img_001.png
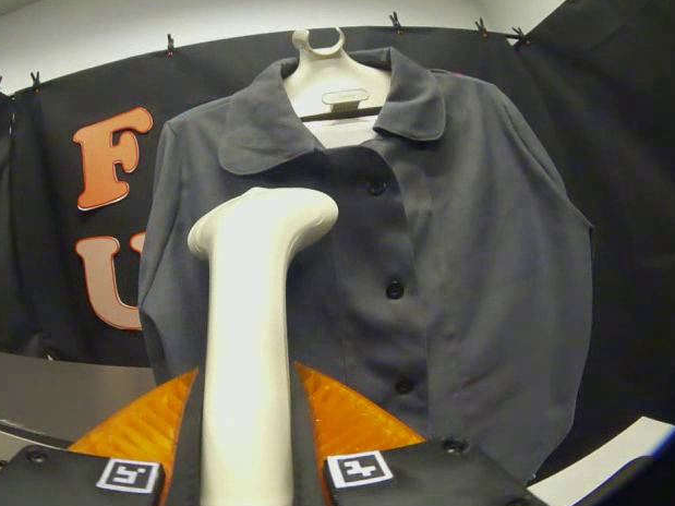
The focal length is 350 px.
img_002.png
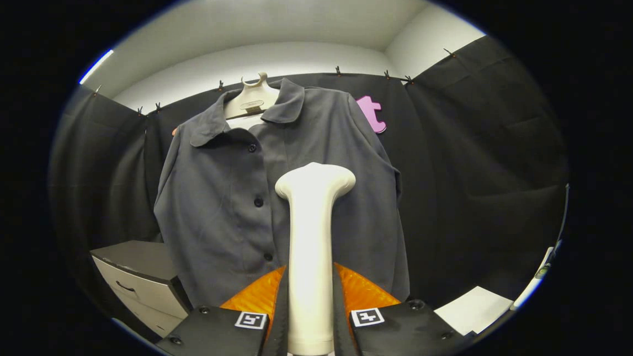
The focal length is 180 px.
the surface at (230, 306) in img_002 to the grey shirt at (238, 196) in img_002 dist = 8.3 inches
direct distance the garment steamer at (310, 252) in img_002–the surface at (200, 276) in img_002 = 10.6 inches
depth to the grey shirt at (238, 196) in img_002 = 10.0 inches
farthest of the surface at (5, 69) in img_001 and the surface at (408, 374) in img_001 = The surface at (5, 69) in img_001
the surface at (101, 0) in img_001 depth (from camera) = 37.5 inches
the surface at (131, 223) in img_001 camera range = 33.2 inches
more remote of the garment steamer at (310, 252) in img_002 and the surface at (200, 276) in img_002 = The surface at (200, 276) in img_002
